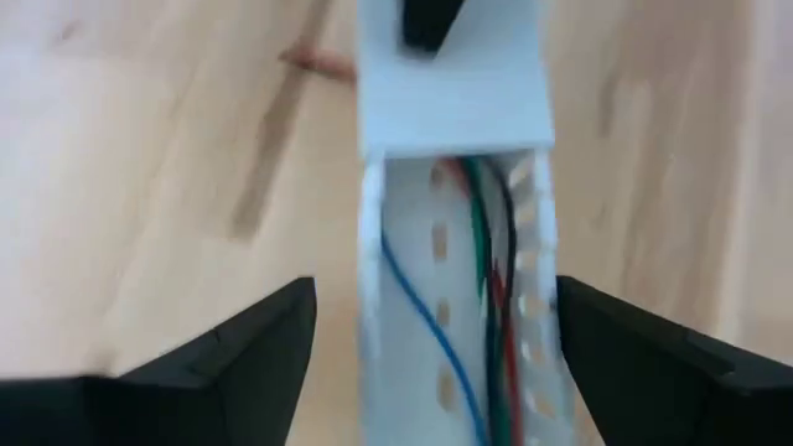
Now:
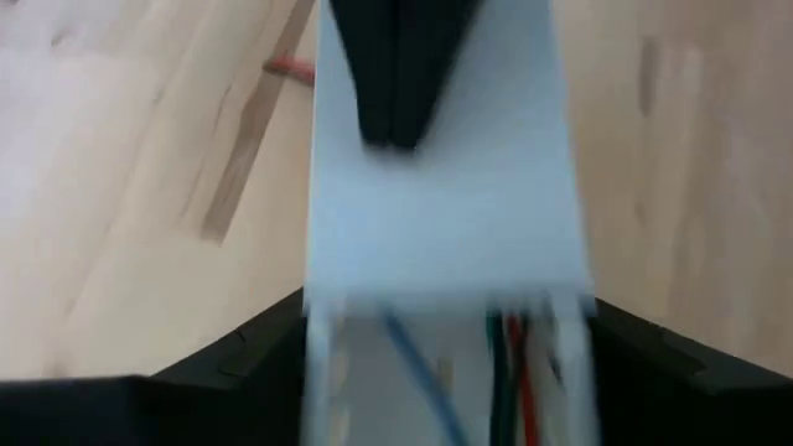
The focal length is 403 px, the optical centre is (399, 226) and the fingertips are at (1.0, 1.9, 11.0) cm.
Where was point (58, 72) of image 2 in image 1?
[64, 70]
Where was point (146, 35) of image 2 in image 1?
[161, 36]
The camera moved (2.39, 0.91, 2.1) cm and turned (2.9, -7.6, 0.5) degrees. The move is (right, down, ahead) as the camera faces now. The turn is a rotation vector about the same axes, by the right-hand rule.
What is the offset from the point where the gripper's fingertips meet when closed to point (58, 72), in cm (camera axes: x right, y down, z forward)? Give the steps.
Match in image 1: (64, 70)
Lens distortion: small
With the camera's turn undone = (64, 70) rotated by (-2.9, 7.6, -0.5) degrees = (149, 108)
Shift in x = 149 - 58 = 91 px
Pixels from centre = 149 - 399 = -250 px
Depth = (focal length * move right - pixels from centre * move ahead) / shift = (403 * 2.39 - (-250) * 2.1) / 91 = (963.17 - (-525)) / 91 = 1488.17 / 91 = 16.4 cm
Right of the camera ~ -14.1 cm
Down from the camera ~ -6.4 cm
Offset = (right, down, depth) - fingertips = (-14.1, -6.4, 16.4) - (1.0, 1.9, 11.0) = (-15.1, -8.3, 5.4) cm
Is that point where the fingertips would close? no
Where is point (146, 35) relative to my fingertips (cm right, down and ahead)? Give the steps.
Match in image 1: (161, 36)
Lens distortion: small
With the camera's turn undone = (161, 36) rotated by (-2.9, 7.6, -0.5) degrees = (231, 73)
Shift in x = 231 - 146 = 85 px
Pixels from centre = 231 - 399 = -168 px
Depth = (focal length * move right - pixels from centre * move ahead) / shift = (403 * 2.39 - (-168) * 2.1) / 85 = (963.17 - (-352.8)) / 85 = 1315.97 / 85 = 15.5 cm
Right of the camera ~ -9.9 cm
Down from the camera ~ -7.5 cm
Offset = (right, down, depth) - fingertips = (-9.9, -7.5, 15.5) - (1.0, 1.9, 11.0) = (-10.9, -9.4, 4.5) cm
Is that point where the fingertips would close? no
